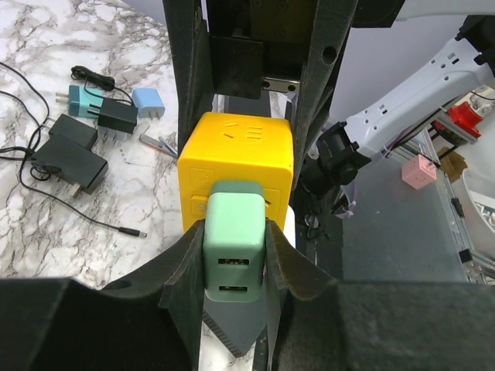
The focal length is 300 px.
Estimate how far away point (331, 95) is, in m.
0.214
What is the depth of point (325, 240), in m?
0.555
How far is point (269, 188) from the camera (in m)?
0.155
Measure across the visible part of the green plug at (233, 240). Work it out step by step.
True size ≈ 5.0 cm
Edges: (232, 302), (235, 193)
Size in the image = sqrt((235 - 232)^2 + (302 - 193)^2) = 109 px
